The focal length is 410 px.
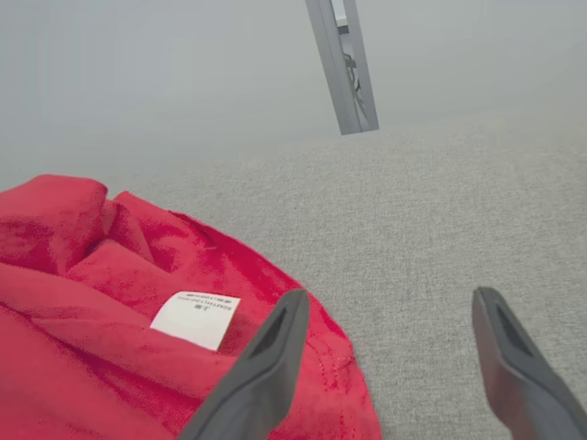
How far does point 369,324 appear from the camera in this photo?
0.620 ft

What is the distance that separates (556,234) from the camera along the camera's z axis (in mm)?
201

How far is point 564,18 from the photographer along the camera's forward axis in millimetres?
556

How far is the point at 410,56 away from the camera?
64.6cm

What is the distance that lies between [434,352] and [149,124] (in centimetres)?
74.2

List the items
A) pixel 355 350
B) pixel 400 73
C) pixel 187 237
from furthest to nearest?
pixel 400 73
pixel 187 237
pixel 355 350

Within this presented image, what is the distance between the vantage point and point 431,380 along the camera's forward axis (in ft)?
0.511

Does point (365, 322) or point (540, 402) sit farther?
point (365, 322)

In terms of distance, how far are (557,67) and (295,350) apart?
69.8 cm

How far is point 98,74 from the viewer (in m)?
0.774

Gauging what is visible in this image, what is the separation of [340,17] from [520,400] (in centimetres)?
67.0

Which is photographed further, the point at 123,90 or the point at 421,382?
the point at 123,90

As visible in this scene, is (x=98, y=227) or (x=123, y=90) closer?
(x=98, y=227)

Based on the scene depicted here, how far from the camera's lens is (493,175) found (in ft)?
0.884

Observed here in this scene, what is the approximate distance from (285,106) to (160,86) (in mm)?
205

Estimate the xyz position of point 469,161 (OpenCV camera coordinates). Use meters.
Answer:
(0.131, -0.045, 0.296)

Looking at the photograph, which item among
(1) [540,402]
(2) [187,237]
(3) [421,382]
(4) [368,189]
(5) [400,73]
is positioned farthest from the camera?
(5) [400,73]

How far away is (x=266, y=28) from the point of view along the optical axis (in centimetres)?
67.0

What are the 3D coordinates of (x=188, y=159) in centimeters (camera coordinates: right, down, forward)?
(-18.7, -10.8, 82.9)

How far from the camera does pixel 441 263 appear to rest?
20.8cm

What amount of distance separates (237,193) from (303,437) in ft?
0.786

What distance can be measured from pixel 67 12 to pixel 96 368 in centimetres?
72.1

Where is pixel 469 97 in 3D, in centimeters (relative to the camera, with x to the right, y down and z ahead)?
(28.5, -20.3, 65.4)
